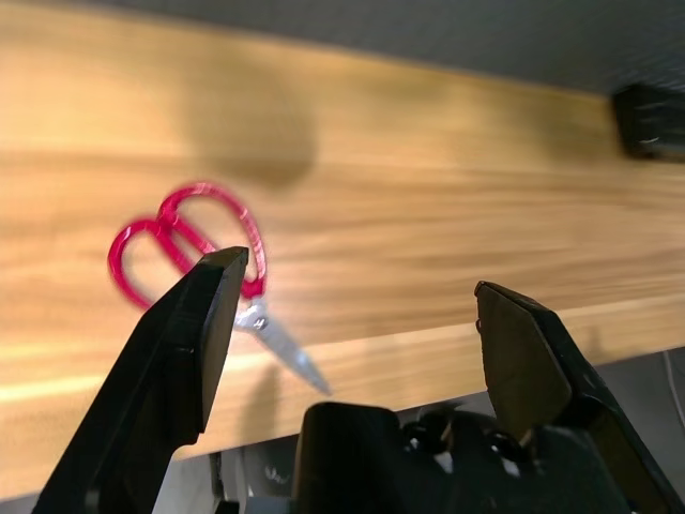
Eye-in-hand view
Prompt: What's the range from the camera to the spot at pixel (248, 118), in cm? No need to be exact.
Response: It's roughly 31 centimetres from the lens.

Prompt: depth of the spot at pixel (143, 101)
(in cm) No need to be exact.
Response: Its depth is about 28 centimetres.

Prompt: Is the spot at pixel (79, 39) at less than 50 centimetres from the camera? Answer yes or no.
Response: Yes.

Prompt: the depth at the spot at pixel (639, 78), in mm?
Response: Roughly 467 millimetres from the viewpoint.

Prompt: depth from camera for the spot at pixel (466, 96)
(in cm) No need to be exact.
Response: Approximately 40 centimetres.

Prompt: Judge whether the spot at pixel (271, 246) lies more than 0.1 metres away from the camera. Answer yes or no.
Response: Yes.

